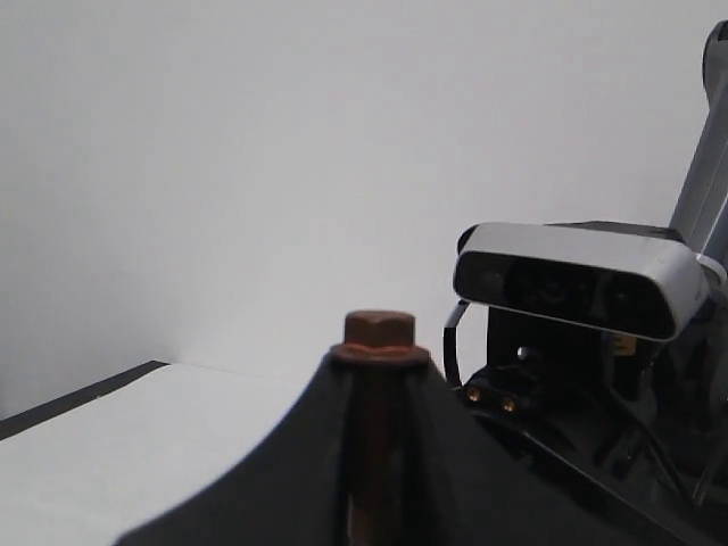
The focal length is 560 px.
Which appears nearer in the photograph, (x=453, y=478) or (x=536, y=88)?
(x=453, y=478)

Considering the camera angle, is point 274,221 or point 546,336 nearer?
point 546,336

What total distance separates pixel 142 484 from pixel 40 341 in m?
0.557

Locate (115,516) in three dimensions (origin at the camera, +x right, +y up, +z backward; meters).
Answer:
(-0.212, -0.228, -0.482)

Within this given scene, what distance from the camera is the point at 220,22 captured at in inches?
28.44

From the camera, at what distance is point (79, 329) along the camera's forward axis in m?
0.932

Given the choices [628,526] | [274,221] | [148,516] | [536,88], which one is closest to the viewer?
[628,526]

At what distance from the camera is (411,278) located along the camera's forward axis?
2.343ft

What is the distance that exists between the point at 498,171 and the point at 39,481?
22.16 inches

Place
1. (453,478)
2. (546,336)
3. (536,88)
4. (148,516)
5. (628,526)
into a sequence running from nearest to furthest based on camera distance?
(453,478)
(628,526)
(546,336)
(148,516)
(536,88)

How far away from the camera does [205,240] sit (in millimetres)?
808

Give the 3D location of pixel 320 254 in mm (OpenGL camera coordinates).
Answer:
(-60, -7, -750)

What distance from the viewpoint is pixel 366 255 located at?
0.728 metres

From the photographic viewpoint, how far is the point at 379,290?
0.733 metres

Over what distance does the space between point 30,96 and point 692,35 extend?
88.3 cm

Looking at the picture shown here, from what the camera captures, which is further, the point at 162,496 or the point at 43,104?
the point at 43,104

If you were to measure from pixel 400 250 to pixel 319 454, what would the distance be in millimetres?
634

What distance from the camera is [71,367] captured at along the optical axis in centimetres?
95.4

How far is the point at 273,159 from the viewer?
0.741 metres

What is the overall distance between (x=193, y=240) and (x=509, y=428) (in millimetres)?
717

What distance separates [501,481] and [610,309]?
10.9 centimetres

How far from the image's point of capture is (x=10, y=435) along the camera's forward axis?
615 millimetres

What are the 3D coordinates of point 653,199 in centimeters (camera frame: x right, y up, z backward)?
(30.6, 5.2, -60.2)
